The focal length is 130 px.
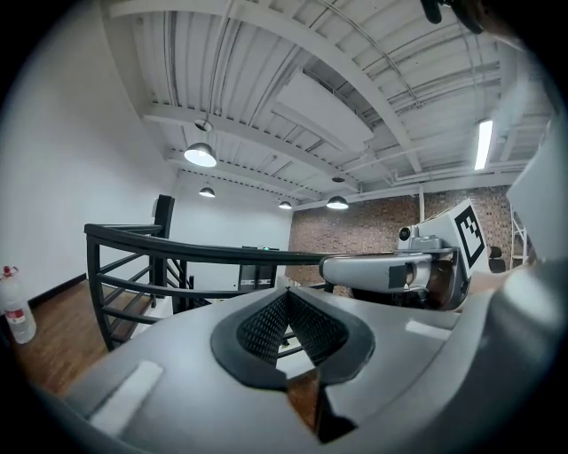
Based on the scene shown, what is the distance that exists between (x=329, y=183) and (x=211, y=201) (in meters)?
4.731

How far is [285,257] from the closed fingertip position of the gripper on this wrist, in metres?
0.637

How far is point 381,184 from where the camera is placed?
346.5 centimetres

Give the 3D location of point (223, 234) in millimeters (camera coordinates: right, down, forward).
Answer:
(-2652, 533, 5472)

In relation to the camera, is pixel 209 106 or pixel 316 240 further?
pixel 316 240

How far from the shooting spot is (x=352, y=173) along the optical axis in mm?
3518

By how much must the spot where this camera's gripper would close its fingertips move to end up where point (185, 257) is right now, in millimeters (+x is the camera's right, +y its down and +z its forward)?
(-444, 102, 390)

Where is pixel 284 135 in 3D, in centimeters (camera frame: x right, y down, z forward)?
(-0.7, -177.8, 246.0)

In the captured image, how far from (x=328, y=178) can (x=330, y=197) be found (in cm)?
125.5

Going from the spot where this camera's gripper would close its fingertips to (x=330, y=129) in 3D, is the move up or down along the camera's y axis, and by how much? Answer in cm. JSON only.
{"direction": "up", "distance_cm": 144.8}

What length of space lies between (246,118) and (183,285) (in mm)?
3705

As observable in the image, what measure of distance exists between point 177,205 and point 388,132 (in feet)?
22.262

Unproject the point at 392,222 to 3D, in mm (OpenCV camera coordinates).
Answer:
(2867, -1, 3012)

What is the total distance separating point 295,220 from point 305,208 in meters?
0.909

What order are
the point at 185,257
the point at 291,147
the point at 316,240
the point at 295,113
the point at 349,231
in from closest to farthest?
the point at 185,257 → the point at 295,113 → the point at 291,147 → the point at 349,231 → the point at 316,240

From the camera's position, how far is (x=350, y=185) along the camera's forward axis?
12.225 feet

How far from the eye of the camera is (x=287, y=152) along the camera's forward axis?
265.7 centimetres

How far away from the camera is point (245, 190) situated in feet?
19.407

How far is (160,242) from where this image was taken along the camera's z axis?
0.442 m

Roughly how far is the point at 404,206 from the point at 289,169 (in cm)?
338.3

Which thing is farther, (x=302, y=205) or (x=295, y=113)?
(x=302, y=205)

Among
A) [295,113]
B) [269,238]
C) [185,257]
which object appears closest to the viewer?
[185,257]

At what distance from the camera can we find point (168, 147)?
2804 millimetres

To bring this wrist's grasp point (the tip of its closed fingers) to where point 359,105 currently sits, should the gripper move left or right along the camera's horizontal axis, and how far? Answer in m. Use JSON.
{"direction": "right", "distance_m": 1.099}

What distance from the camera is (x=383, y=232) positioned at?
3187 mm

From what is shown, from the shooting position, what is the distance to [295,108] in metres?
1.439

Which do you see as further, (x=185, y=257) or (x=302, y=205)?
(x=302, y=205)
